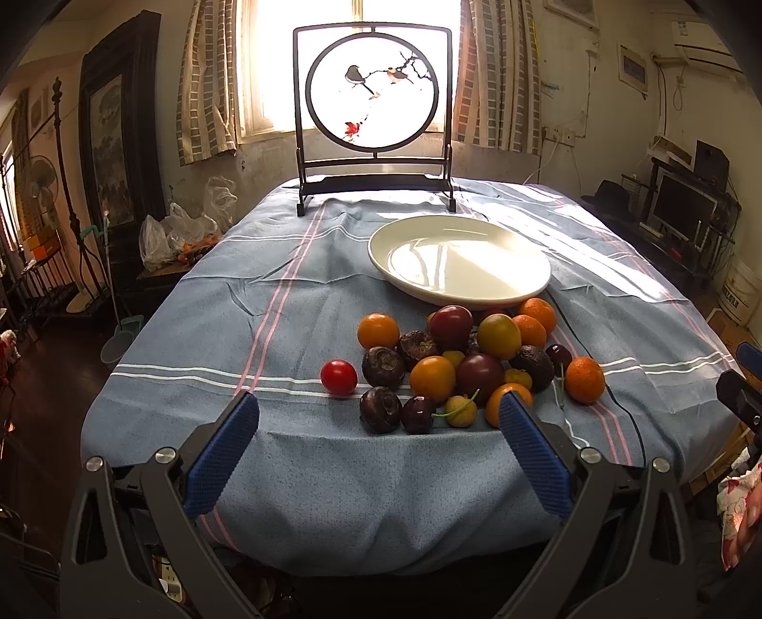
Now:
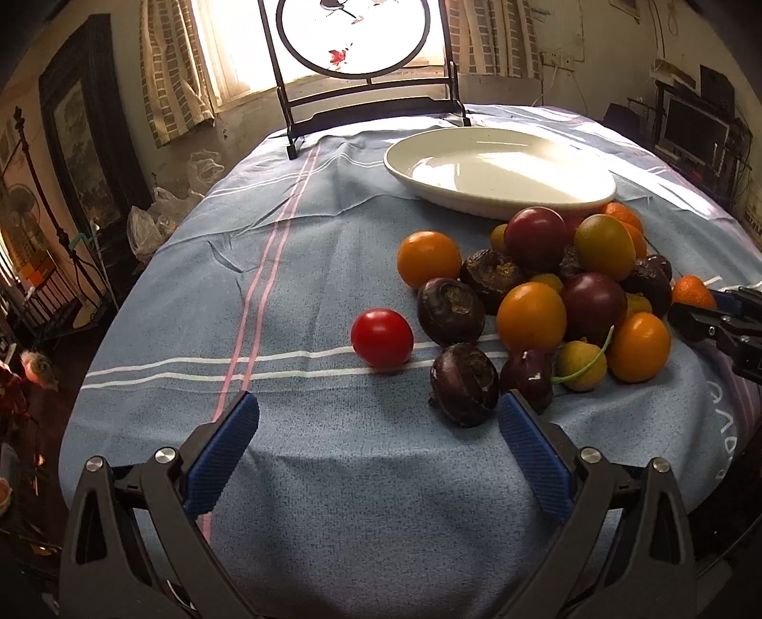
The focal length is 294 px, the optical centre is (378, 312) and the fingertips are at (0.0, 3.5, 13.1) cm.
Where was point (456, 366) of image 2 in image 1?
[373, 397]
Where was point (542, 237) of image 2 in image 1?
[454, 327]
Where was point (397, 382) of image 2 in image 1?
[344, 404]
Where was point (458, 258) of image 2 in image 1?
[397, 334]
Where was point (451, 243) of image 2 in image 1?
[394, 324]
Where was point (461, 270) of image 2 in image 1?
[398, 342]
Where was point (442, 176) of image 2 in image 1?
[410, 261]
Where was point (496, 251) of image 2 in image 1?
[424, 332]
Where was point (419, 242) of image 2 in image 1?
[373, 320]
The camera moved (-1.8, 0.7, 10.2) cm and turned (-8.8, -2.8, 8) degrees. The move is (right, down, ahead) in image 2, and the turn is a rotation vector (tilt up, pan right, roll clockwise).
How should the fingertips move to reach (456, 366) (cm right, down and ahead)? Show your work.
Match in image 1: (373, 397)
Lens distortion: small
With the camera's turn undone = (373, 397) rotated by (8.8, 2.8, -8) degrees = (396, 349)
Parallax in x = 396 - 456 = -60 px
Pixels from centre = 396 - 378 = 18 px
Depth = (focal length · move right - pixels from centre · move ahead) / parallax = (294 · (-1.8) - 18 · 10.2) / (-60) = (-529.2 - 183.6) / (-60) = -712.8 / (-60) = 11.9 cm
Right of the camera = (x - centre x) · depth / focal length = (456 - 378) · 11.9 / 294 = 3.2 cm
Down from the camera = (y - centre y) · depth / focal length = (366 - 312) · 11.9 / 294 = 2.2 cm
Offset = (right, down, depth) - fingertips = (3.2, 2.2, 11.9) - (0.0, 3.5, 13.1) = (3.2, -1.3, -1.2) cm
Between the fingers? maybe
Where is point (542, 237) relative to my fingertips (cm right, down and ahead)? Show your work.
Match in image 1: (454, 327)
Lens distortion: too large to triangulate
Estimated depth ≈ 14.7 cm
Right of the camera ≈ 9.5 cm
Down from the camera ≈ -4.4 cm
Offset = (right, down, depth) - fingertips = (9.5, -4.4, 14.7) - (0.0, 3.5, 13.1) = (9.5, -7.9, 1.6) cm
Between the fingers? no
